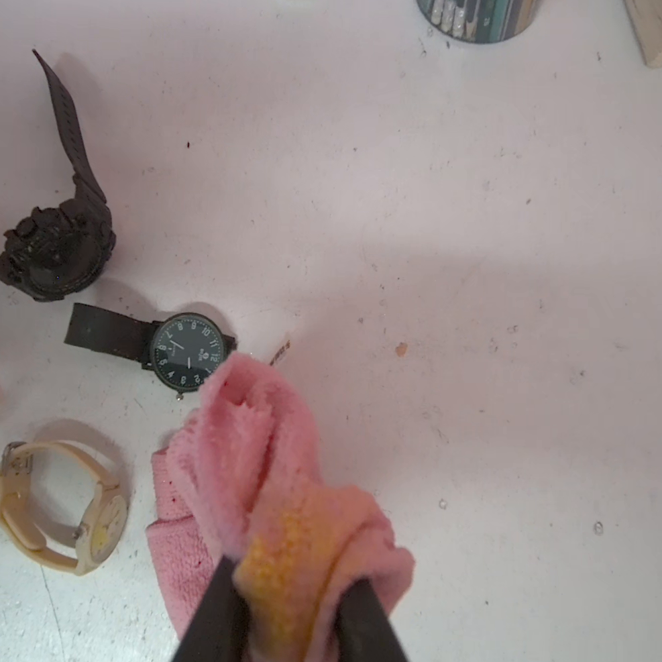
1. Looking at this photo, what's the depth of the dark watch at [188, 351]? In m, please. Roughly is fine.
0.24 metres
2. How far to the left or right of where the gripper is pointing is the beige watch at [100, 522]? In m, please. Roughly is fine.
0.09 metres to the left
3. How far ahead, along the approach direction, is the beige watch at [100, 522] from the gripper fingers? In m, please. Roughly is fine.
0.09 metres
4. In which direction and by how much should the end effector translate sideways to align with the dark watch at [188, 351]? In m, please. Roughly is fine.
0.06 metres to the left
